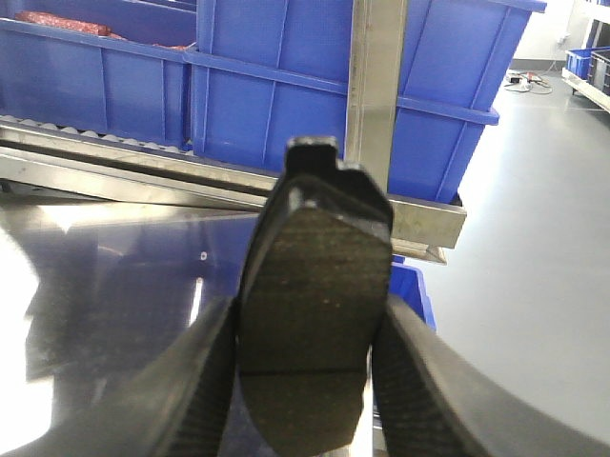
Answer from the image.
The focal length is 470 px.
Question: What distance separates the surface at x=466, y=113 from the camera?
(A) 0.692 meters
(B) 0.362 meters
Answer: A

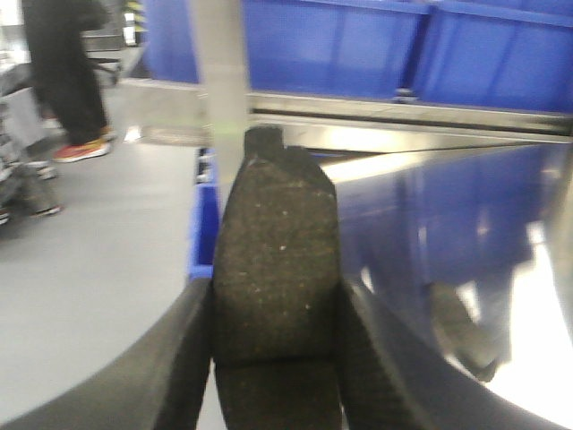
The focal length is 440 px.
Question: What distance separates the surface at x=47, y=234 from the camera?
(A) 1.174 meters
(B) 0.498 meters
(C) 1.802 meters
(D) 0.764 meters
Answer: C

